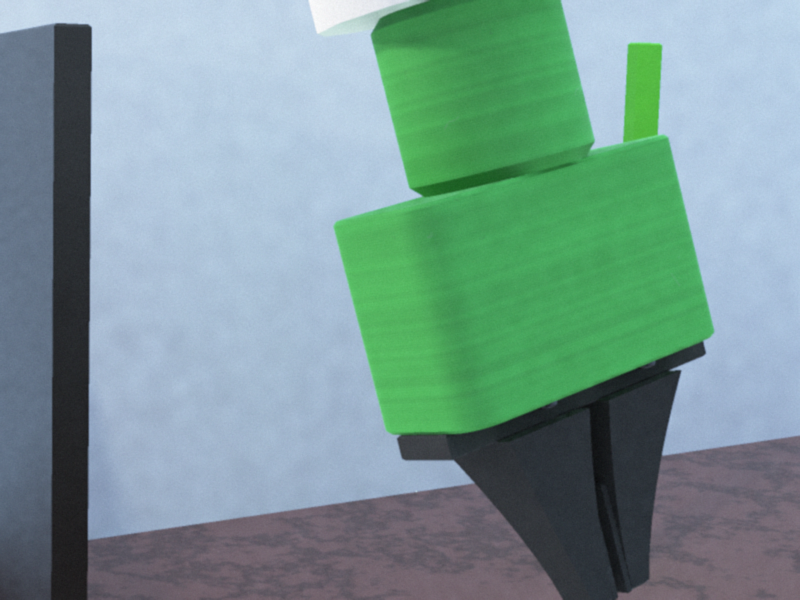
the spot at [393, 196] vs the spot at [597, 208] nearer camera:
The spot at [597, 208]
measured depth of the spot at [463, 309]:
368 millimeters
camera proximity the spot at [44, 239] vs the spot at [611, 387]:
The spot at [611, 387]
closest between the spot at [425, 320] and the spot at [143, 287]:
The spot at [425, 320]
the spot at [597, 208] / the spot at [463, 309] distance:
48 millimeters
